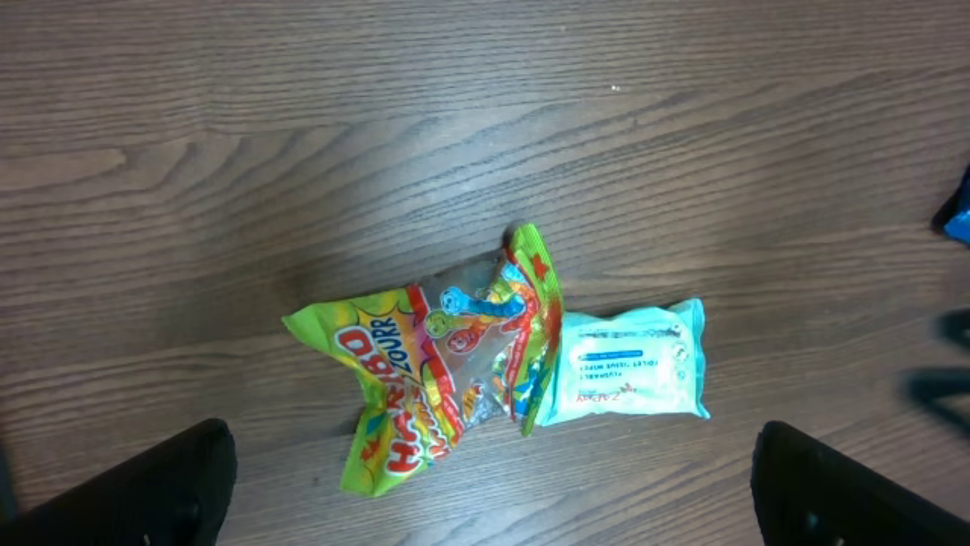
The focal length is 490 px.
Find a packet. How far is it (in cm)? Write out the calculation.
Position in the image: (631, 357)
Endpoints: (618, 316), (623, 413)
Size in pixels = √((623 - 618)² + (413 - 316)²) = 97 px
Actual size ≈ 6.6 cm
Depth = focal length × actual size / size in pixels = 490 × 6.6 / 97 = 33.3 cm
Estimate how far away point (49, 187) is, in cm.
28.2
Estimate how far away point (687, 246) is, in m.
0.36
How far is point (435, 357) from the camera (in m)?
0.28
